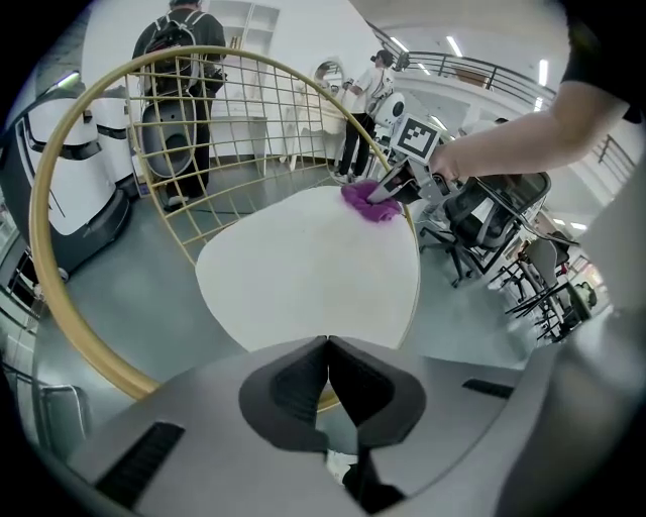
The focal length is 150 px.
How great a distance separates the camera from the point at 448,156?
0.587ft

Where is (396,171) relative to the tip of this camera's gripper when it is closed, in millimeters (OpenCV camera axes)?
(116, -214, 125)

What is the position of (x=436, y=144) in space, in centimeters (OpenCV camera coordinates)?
(17.8, -18.8, 17.9)

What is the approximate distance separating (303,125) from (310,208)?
1.786 m

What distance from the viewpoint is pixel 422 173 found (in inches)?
8.07

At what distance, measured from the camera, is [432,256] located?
3.868ft

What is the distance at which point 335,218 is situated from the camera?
293mm

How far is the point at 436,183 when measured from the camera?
0.222m

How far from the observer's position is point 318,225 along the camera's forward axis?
27.1 cm

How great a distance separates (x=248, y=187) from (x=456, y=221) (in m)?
1.716

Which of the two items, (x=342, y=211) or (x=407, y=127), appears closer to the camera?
(x=407, y=127)

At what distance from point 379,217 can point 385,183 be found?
7.1cm

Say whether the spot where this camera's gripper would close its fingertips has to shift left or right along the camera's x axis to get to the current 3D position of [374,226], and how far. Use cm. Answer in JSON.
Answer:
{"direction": "right", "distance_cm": 9.3}

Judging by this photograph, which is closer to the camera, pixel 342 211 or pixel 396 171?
pixel 396 171

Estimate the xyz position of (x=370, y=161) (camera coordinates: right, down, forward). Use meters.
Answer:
(0.744, -1.671, 2.230)

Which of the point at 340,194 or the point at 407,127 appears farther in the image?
the point at 340,194

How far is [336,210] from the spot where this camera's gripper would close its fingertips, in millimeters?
256

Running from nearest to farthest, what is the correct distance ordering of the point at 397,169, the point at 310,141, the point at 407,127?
the point at 407,127
the point at 397,169
the point at 310,141

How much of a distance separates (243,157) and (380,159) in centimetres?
206.3

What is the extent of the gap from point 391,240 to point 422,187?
0.118 m

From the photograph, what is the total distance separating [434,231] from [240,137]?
7.936 ft

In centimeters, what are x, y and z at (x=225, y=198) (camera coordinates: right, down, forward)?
(-81.4, -50.7, 105.4)

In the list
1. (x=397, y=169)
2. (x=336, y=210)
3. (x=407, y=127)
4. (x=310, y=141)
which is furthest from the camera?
(x=310, y=141)

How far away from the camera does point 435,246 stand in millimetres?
1119

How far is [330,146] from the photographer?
211.3cm

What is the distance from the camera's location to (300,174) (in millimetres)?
1696
